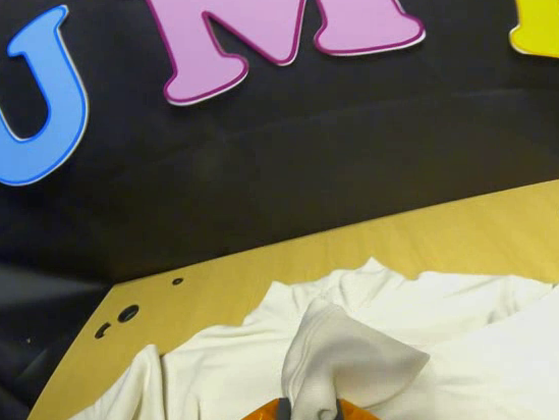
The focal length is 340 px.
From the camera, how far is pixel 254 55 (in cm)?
40.0

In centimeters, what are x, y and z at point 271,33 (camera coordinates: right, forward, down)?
(-1.6, 37.8, -26.9)

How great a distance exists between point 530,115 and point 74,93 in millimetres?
734

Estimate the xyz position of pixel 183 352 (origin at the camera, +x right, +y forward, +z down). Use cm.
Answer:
(-13.9, 40.5, 21.9)

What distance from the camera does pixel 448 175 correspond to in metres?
0.52

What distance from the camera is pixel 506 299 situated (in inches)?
10.93

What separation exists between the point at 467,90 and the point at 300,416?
0.53 meters

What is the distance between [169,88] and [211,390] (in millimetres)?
444

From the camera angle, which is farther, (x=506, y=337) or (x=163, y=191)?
(x=163, y=191)

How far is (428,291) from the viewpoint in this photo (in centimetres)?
34.8

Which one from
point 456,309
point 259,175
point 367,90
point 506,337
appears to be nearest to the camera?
point 506,337

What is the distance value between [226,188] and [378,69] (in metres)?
0.32

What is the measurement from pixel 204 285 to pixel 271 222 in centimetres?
18.4

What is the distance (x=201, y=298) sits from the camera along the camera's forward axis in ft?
1.81

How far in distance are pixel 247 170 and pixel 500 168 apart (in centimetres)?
45.3

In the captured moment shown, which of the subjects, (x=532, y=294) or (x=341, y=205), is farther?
(x=341, y=205)

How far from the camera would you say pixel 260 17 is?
1.195 ft

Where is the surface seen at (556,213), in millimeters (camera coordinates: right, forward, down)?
(459, 407, -18)

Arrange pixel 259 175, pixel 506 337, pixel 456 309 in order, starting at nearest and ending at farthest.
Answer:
pixel 506 337 < pixel 456 309 < pixel 259 175

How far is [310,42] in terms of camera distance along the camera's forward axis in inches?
15.33

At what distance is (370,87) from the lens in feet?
1.42

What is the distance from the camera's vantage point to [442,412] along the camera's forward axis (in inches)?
7.42

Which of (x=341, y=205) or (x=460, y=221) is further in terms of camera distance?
(x=341, y=205)
